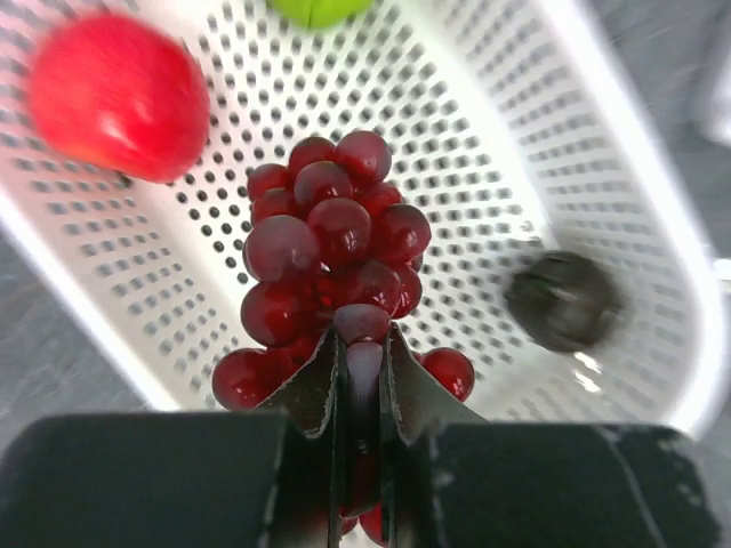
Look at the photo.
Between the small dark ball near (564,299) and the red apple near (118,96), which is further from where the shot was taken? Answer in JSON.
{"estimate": "small dark ball"}
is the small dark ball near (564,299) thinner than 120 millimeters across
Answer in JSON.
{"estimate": true}
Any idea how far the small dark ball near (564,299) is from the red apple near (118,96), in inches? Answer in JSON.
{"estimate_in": 9.6}
